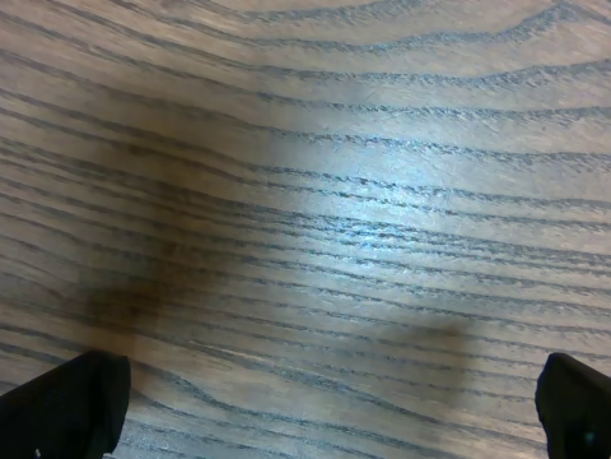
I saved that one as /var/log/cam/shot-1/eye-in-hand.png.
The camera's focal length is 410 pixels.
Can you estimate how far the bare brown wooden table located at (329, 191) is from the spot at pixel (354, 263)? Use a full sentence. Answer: The segment joining the spot at pixel (354, 263) and the bare brown wooden table located at (329, 191) has a length of 2.1cm.
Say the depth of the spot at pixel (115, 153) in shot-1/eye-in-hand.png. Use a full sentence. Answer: From the lens, the spot at pixel (115, 153) in shot-1/eye-in-hand.png is about 10.8cm away.
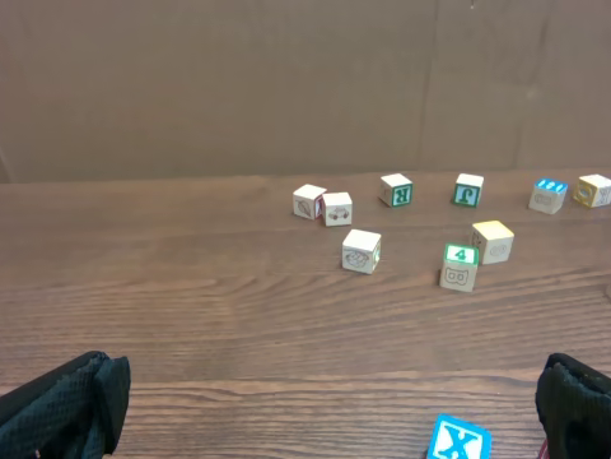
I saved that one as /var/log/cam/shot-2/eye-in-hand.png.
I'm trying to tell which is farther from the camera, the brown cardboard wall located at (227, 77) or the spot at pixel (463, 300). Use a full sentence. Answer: Comparing how far the brown cardboard wall located at (227, 77) and the spot at pixel (463, 300) are from the camera, the farther is the brown cardboard wall located at (227, 77).
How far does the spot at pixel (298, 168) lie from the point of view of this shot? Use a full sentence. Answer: The distance between the lens and the spot at pixel (298, 168) is 63.3cm.
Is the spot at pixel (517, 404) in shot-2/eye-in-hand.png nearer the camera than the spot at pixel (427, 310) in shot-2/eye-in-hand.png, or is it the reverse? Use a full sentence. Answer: Comparing how far the spot at pixel (517, 404) in shot-2/eye-in-hand.png and the spot at pixel (427, 310) in shot-2/eye-in-hand.png are from the camera, the nearer is the spot at pixel (517, 404) in shot-2/eye-in-hand.png.
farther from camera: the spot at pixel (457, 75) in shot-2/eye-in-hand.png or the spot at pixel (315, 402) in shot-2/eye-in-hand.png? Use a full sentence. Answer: Comparing the spot at pixel (315, 402) in shot-2/eye-in-hand.png and the spot at pixel (457, 75) in shot-2/eye-in-hand.png, the more distant object is the spot at pixel (457, 75) in shot-2/eye-in-hand.png.
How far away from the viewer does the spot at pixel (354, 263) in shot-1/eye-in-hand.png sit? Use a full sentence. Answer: In camera coordinates, the spot at pixel (354, 263) in shot-1/eye-in-hand.png has a depth of 11.5cm.
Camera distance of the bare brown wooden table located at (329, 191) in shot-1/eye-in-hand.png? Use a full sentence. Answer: From where the picture was taken, the bare brown wooden table located at (329, 191) in shot-1/eye-in-hand.png is about 11.4cm away.
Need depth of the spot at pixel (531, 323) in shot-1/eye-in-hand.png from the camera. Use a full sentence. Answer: Measured from the camera, the spot at pixel (531, 323) in shot-1/eye-in-hand.png is 12.1cm away.
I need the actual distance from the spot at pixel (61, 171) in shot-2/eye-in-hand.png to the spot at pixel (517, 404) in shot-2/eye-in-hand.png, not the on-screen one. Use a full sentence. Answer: The direct distance between the spot at pixel (61, 171) in shot-2/eye-in-hand.png and the spot at pixel (517, 404) in shot-2/eye-in-hand.png works out to 68.7cm.
